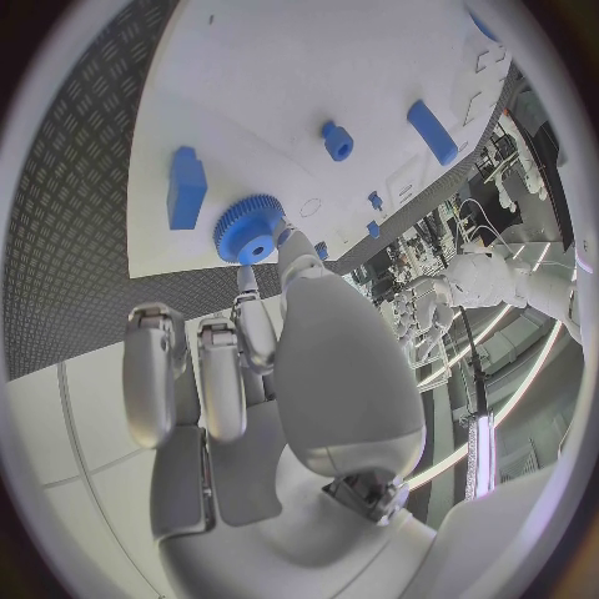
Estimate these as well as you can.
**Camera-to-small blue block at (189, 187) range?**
approximately 5.0 cm

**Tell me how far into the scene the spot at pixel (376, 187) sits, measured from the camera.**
approximately 17.5 cm

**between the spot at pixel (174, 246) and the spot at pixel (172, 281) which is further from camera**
the spot at pixel (172, 281)

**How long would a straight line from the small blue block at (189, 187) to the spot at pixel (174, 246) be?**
approximately 7.2 cm

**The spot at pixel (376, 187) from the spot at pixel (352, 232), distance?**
approximately 11.2 cm

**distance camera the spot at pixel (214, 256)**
approximately 14.5 cm

